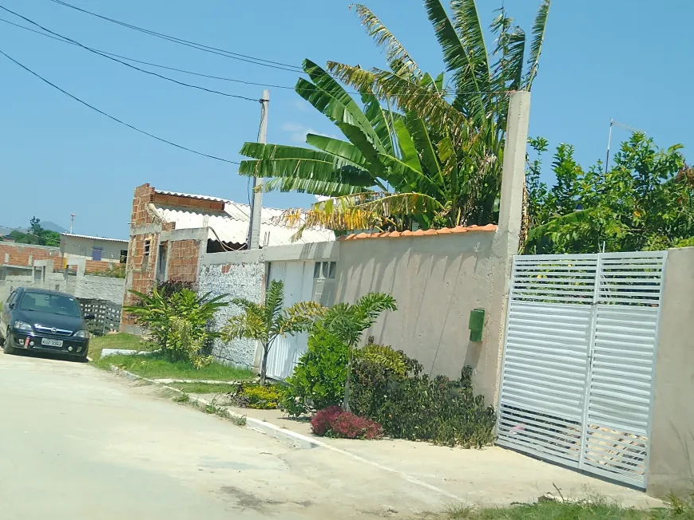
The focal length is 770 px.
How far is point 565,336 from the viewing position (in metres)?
9.07

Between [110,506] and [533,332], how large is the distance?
5.64m

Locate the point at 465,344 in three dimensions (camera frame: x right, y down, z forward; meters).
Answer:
(1.64, 1.18, 10.63)

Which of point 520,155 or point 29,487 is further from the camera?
point 520,155

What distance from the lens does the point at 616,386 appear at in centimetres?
826

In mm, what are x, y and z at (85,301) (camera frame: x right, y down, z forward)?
(-9663, 1521, 28339)

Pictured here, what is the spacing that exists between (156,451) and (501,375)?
4.42m

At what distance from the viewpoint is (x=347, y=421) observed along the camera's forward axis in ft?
33.4

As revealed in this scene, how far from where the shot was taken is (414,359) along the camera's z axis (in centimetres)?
1156

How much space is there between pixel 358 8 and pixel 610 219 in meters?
6.13

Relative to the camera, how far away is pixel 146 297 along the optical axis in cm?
2018

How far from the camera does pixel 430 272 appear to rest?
11657 millimetres

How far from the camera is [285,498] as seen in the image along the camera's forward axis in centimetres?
681

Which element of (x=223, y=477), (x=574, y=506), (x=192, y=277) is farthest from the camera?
(x=192, y=277)

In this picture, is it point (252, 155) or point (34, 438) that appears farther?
point (252, 155)

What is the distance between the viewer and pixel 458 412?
1002 cm

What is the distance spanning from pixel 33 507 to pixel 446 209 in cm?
897

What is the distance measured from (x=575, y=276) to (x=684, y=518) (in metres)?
3.78

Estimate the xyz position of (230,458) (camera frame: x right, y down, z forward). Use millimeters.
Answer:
(-1313, 2234, 8624)

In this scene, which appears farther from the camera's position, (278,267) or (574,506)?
(278,267)

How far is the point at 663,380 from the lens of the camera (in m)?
7.62

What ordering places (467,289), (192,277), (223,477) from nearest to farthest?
(223,477) → (467,289) → (192,277)

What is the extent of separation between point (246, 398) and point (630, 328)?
703 centimetres
